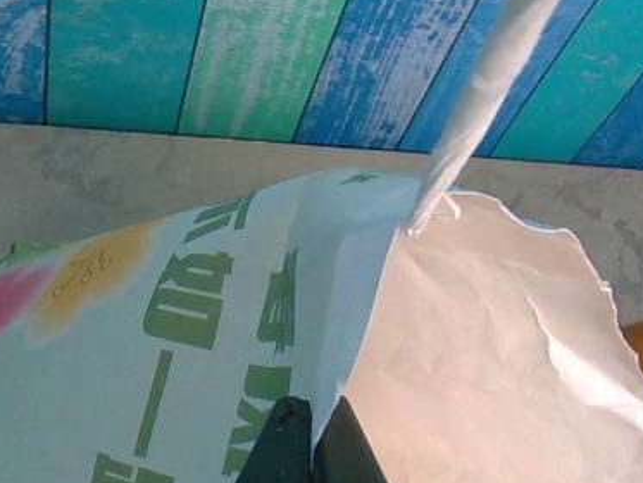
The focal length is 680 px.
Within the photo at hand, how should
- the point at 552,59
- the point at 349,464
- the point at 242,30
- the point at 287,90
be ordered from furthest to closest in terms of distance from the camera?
the point at 552,59, the point at 287,90, the point at 242,30, the point at 349,464

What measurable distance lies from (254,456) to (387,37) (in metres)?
0.446

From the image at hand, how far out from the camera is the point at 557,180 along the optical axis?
0.606 meters

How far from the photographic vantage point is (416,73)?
0.517 metres

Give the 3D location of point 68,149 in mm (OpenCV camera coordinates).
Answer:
(-173, -63, 451)

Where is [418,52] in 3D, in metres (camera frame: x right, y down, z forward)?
(0.072, -0.142, 0.500)

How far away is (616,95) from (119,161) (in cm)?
42.5

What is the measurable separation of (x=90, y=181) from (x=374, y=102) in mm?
227

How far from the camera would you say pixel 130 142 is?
0.472m

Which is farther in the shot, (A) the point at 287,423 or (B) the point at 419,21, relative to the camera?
(B) the point at 419,21

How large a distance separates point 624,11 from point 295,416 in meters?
0.524

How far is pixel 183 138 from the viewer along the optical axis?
0.491m

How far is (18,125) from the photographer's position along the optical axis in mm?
450

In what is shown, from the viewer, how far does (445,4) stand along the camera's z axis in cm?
46.9

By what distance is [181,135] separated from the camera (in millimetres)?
515

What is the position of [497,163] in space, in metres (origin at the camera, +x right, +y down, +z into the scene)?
(0.154, -0.070, 0.593)

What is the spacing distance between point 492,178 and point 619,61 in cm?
14.1

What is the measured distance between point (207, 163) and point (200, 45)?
8.3 centimetres

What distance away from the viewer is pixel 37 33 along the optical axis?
42.0 centimetres

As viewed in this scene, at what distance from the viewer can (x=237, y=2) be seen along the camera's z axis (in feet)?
1.419

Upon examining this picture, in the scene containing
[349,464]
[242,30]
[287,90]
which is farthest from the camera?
[287,90]

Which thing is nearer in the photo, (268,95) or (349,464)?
(349,464)
